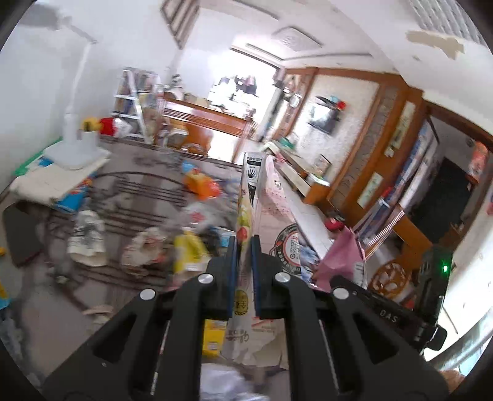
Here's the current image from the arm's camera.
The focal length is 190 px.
Taking the pale pink paper snack bag at pixel (271, 216) as reference, the yellow wrapper at pixel (188, 250) appears on the left side in the photo.
In terms of distance from the viewer, the orange bag at pixel (200, 185) is, compared with the pale pink paper snack bag at pixel (271, 216), farther.
Given the location of the yellow wrapper at pixel (188, 250), the move that brings the white printed bag at pixel (87, 237) there in camera terms is 6.6 inches right, 0.4 inches down and 1.5 inches forward.
